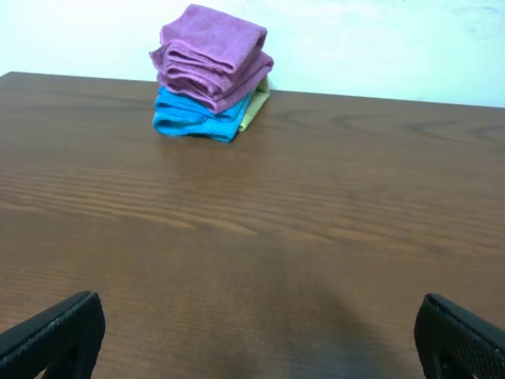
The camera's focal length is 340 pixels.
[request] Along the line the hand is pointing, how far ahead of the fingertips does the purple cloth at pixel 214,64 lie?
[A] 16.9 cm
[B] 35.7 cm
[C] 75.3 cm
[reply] B
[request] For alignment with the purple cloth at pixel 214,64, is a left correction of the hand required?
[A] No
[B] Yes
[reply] B
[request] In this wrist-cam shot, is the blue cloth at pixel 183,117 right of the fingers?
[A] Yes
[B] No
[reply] B
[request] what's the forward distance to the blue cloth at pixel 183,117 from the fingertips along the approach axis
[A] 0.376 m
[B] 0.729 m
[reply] A
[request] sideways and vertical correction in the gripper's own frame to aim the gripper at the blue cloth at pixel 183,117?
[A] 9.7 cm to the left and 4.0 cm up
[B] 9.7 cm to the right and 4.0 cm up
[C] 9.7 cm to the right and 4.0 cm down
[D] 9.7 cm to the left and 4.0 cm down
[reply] D
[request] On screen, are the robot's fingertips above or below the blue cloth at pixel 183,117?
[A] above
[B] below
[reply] B
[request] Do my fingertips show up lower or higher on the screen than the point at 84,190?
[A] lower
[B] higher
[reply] A
